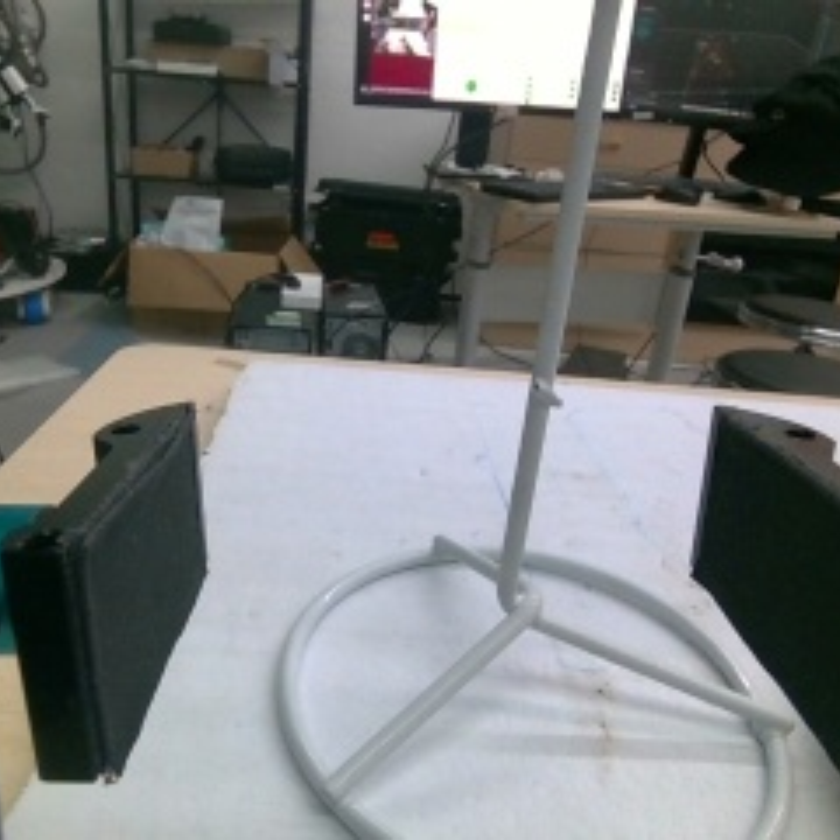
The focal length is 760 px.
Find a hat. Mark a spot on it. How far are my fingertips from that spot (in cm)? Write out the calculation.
Where the fingertips would meet: pixel (443, 470), depth ≈ 11.4 cm
Hat: pixel (813, 124), depth ≈ 154.8 cm
Forward = object depth - fingertip depth = 154.8 - 11.4 = 143.4 cm
Right of the fingertips ≈ 88.3 cm
Down from the fingertips ≈ -61.5 cm
Straight-line distance = √(forward² + right² + down²) = √(143.4² + 88.3² + (-61.5)²) = 179.3 cm
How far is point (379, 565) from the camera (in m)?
0.27
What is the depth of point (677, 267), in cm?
206.3
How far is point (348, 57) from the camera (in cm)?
302.9
